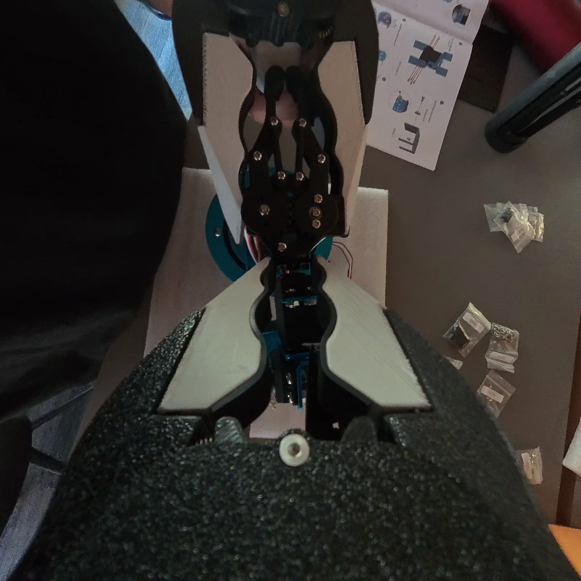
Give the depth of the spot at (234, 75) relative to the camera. 129 mm
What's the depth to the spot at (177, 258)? 313 mm
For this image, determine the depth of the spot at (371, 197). 339 mm
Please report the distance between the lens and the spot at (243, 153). 138 mm
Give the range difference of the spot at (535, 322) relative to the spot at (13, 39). 199 mm
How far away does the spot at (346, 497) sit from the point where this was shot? 46 mm
